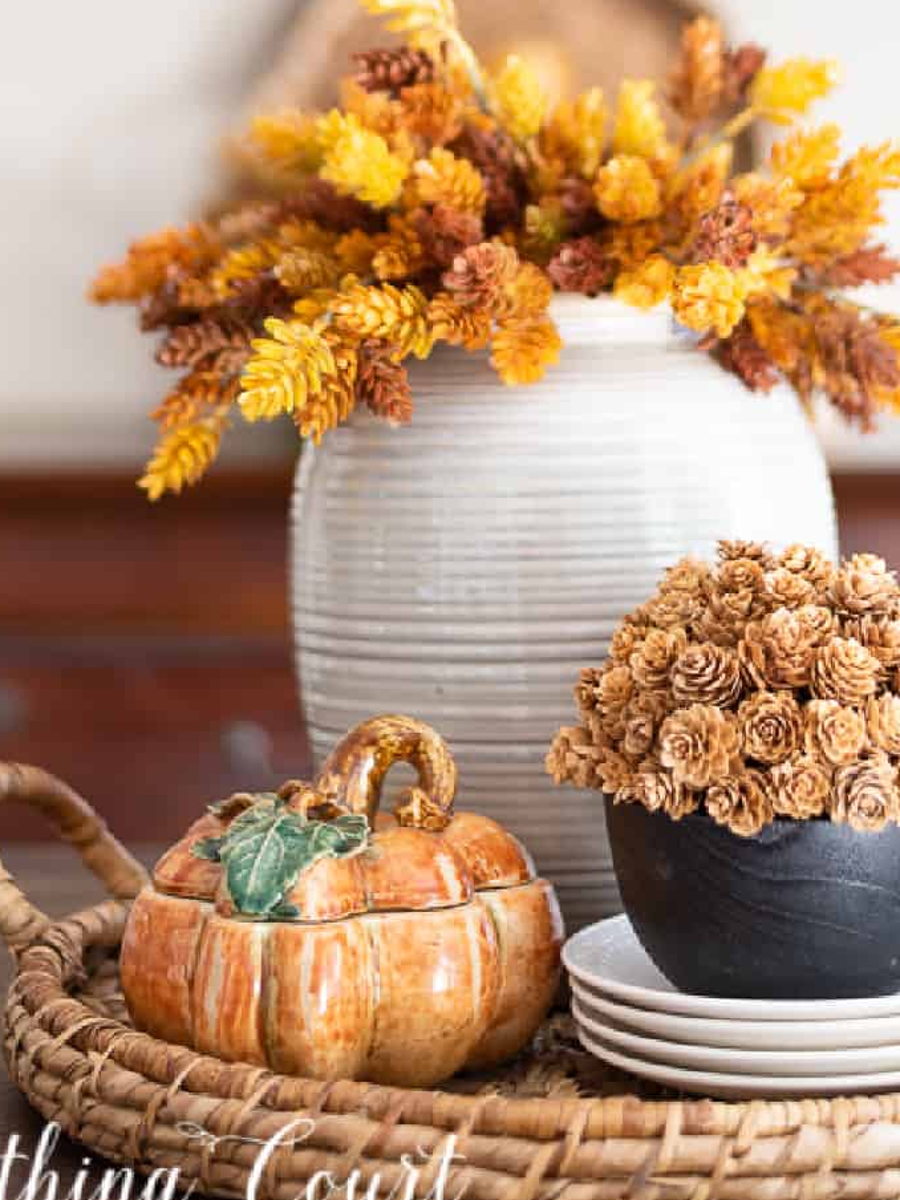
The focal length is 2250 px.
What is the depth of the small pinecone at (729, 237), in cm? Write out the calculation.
Edges: (727, 197), (727, 267)
Real size ~ 2.7 cm
Apparent size = 267 - 197 = 70 px
Depth = focal length * real size / apparent size = 2250 * 2.7 / 70 = 86.8 cm
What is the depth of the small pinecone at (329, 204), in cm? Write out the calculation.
Edges: (283, 192), (386, 228)
Real size ~ 4.6 cm
Apparent size = sqrt((386 - 283)**2 + (228 - 192)**2) = 109 px
Depth = focal length * real size / apparent size = 2250 * 4.6 / 109 = 95.0 cm
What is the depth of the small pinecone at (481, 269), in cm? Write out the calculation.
Edges: (442, 277), (517, 277)
Real size ~ 2.9 cm
Apparent size = 517 - 442 = 75 px
Depth = focal length * real size / apparent size = 2250 * 2.9 / 75 = 87.0 cm
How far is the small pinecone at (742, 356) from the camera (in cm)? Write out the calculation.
Edges: (732, 333), (770, 390)
Real size ~ 2.9 cm
Apparent size = sqrt((770 - 732)**2 + (390 - 333)**2) = 69 px
Depth = focal length * real size / apparent size = 2250 * 2.9 / 69 = 94.6 cm
